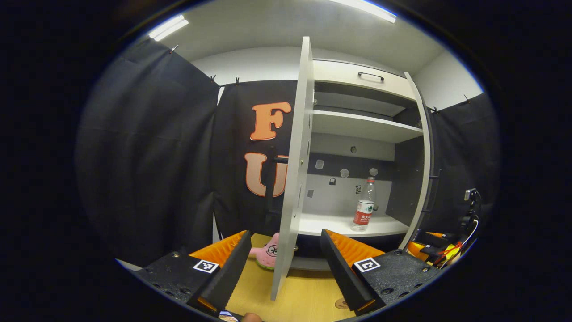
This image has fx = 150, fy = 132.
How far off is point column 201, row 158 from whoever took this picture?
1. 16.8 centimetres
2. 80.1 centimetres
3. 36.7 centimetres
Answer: 2. 80.1 centimetres
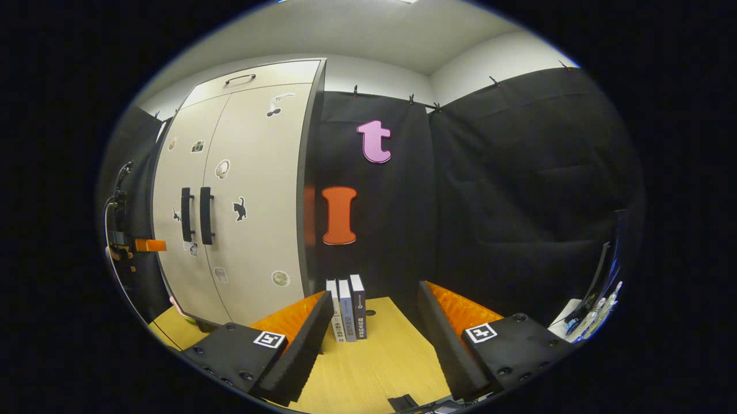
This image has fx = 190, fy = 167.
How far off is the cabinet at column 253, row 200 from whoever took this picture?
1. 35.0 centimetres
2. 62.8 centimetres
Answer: 1. 35.0 centimetres
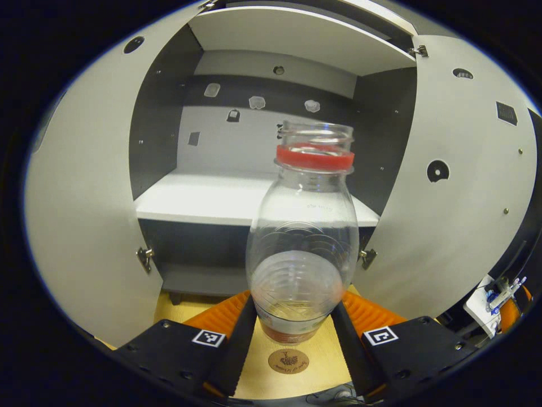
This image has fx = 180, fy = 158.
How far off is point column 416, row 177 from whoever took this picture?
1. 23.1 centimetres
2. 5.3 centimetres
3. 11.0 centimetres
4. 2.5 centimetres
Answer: 1. 23.1 centimetres
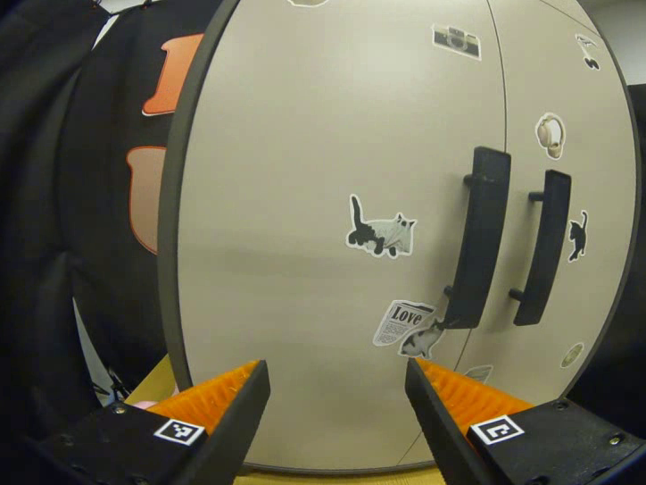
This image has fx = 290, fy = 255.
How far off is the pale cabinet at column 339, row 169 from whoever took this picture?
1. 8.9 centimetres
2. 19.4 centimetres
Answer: 2. 19.4 centimetres
